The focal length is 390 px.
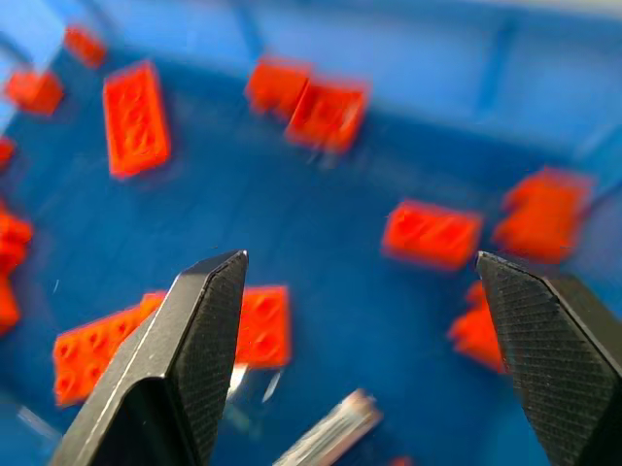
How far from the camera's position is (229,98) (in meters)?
0.22

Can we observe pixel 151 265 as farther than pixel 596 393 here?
Yes

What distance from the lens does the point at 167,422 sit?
0.06 meters

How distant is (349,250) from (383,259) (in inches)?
0.63

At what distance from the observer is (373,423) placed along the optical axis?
5.84 inches

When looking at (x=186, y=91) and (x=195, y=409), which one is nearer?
(x=195, y=409)

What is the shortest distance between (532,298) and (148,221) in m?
0.19

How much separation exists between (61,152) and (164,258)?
110 mm

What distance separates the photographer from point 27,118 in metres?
0.25

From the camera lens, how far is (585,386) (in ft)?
0.21

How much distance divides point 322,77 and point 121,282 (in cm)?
15.3

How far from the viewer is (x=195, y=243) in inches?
7.77

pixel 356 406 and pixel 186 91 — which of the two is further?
pixel 186 91

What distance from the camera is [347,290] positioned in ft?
0.56

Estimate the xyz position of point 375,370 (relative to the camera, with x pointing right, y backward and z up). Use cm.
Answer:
(2.9, -15.8, -5.7)

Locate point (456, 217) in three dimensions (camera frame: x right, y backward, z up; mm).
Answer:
(61, -156, 6)

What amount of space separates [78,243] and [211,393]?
0.603 ft

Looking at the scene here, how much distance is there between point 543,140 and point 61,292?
25.2cm

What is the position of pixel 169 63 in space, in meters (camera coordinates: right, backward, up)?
(-0.084, -0.235, 0.105)

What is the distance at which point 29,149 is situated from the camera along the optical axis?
24.7cm

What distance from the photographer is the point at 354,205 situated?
183 mm

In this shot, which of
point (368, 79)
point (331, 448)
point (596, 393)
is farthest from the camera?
point (368, 79)

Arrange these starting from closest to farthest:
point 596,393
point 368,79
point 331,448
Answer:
point 596,393, point 331,448, point 368,79
